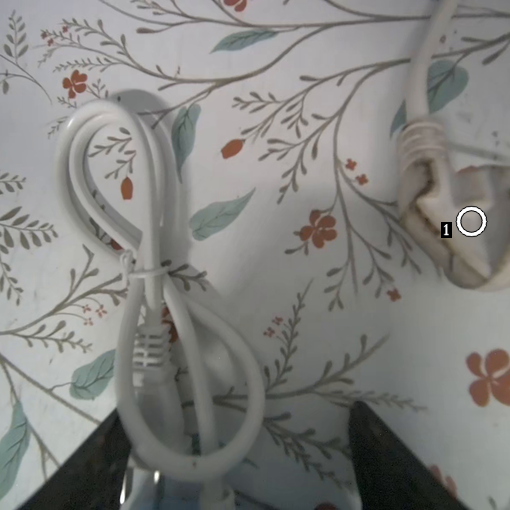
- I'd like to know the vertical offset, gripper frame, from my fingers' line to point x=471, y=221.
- up by 61 mm
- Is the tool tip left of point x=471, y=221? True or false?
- true
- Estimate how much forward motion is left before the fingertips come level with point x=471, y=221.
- about 9 mm
